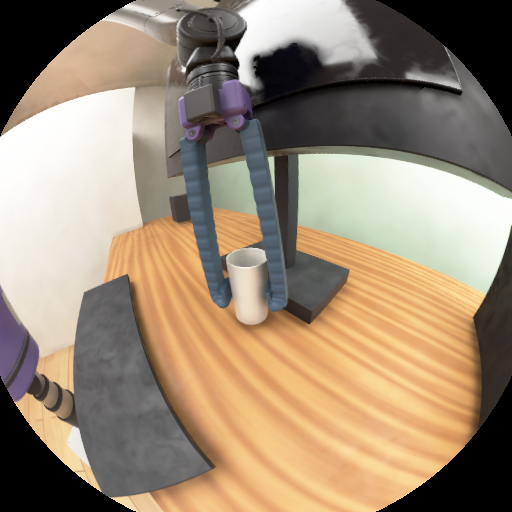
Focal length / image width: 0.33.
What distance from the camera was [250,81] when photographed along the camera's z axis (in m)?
0.15

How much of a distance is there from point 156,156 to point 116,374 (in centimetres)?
246.4

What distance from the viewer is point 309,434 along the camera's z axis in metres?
0.12

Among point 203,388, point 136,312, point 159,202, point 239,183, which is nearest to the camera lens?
point 203,388

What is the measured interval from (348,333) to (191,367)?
0.29 m

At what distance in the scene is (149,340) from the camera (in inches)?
10.52

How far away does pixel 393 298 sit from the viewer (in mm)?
335

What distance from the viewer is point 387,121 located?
84mm

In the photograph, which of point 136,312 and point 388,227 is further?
point 388,227

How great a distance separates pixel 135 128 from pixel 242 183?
67.63 inches

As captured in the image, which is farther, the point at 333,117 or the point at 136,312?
the point at 136,312

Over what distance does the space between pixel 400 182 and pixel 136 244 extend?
1.48 meters

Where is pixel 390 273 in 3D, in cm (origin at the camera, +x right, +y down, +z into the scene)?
(44.2, 5.8, 43.6)

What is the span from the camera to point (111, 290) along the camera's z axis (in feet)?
1.17

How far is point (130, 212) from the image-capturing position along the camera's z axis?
39.72 inches

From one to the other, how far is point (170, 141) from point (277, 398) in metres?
0.70

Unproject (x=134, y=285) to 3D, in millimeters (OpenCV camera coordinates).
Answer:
(-382, 93, 436)

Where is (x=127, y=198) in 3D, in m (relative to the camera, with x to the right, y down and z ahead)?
(-0.949, -0.425, 0.958)

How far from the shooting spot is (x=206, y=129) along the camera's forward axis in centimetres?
17.0

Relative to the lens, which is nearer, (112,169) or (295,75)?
(295,75)

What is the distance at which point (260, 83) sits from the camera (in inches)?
5.64

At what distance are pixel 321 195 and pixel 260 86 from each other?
1025mm

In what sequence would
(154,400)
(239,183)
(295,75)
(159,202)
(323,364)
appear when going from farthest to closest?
(159,202)
(239,183)
(323,364)
(154,400)
(295,75)
